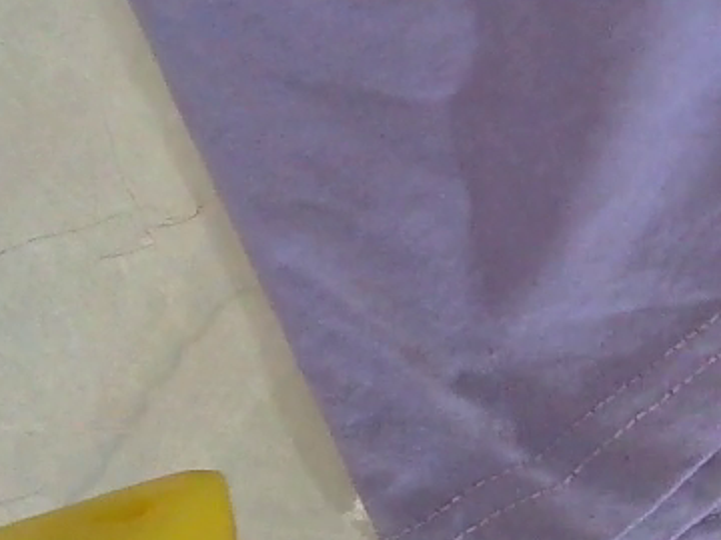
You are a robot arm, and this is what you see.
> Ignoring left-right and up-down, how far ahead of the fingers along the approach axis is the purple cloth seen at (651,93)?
Looks like 3.1 inches.
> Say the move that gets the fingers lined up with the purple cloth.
1.3 inches to the right and 1.1 inches up should do it.
